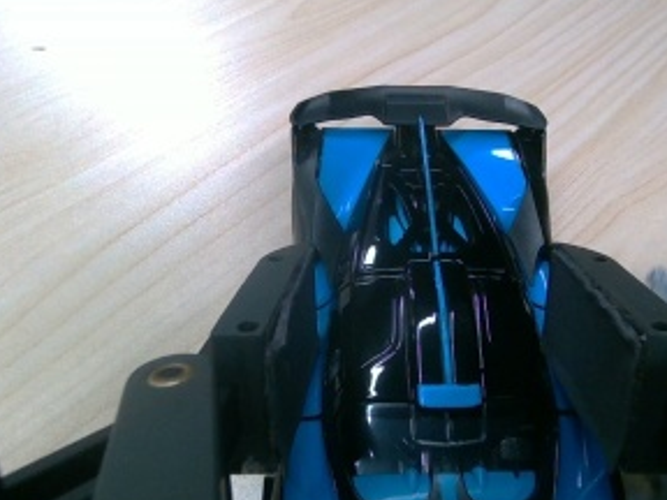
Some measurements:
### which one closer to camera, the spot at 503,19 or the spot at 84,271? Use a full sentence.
Between the spot at 503,19 and the spot at 84,271, the lens is nearest to the spot at 84,271.

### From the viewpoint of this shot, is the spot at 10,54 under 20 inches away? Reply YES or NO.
YES

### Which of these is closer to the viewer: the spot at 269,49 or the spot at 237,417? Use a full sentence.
Weighing the spot at 269,49 against the spot at 237,417 for camera distance, the nearer is the spot at 237,417.

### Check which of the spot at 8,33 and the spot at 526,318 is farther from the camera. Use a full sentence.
Of the two, the spot at 8,33 and the spot at 526,318, the farther is the spot at 8,33.

